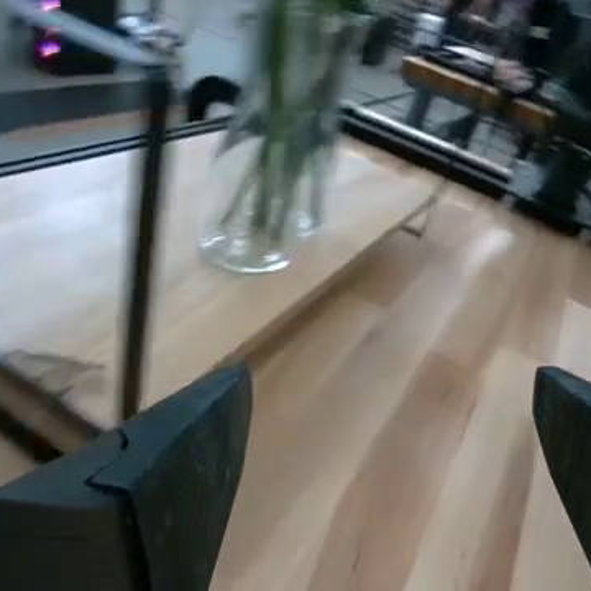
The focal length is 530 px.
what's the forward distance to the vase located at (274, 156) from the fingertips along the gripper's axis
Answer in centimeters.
The vase located at (274, 156) is 21.9 centimeters ahead.
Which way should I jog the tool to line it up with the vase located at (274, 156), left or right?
Left, I think.
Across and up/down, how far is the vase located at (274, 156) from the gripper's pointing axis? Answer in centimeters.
You'd move 5.6 centimeters left and 2.8 centimeters up.
